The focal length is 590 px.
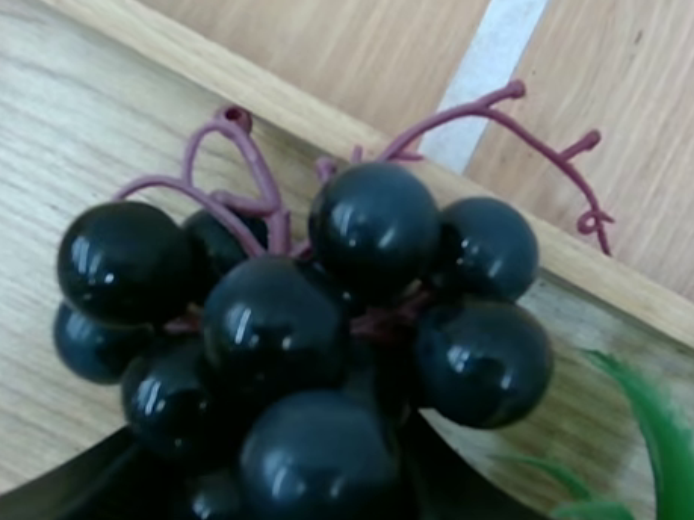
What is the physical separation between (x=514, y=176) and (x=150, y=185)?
0.081 m

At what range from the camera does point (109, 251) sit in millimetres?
78

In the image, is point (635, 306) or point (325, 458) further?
point (635, 306)

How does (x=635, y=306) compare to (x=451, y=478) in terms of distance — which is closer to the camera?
(x=451, y=478)

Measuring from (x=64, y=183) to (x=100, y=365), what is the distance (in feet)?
0.168

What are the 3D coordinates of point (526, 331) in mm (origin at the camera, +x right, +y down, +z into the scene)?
(25, 10, 81)

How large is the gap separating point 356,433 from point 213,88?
71 millimetres

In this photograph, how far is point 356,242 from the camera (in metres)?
0.081

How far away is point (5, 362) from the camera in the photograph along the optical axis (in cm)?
12.6

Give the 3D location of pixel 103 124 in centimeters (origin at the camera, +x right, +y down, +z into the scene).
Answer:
(-5.1, -2.9, 12.4)

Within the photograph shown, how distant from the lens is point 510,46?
5.32 inches

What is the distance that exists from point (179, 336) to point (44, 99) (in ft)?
0.223

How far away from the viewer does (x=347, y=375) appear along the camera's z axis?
3.32 inches

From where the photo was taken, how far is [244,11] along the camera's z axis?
0.434ft

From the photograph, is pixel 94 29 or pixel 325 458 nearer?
pixel 325 458

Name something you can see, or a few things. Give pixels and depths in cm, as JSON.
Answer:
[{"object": "grapes", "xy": [303, 334], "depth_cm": 7.6}]

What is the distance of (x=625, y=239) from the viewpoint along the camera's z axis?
0.138 meters

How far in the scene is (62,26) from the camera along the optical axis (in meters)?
0.123
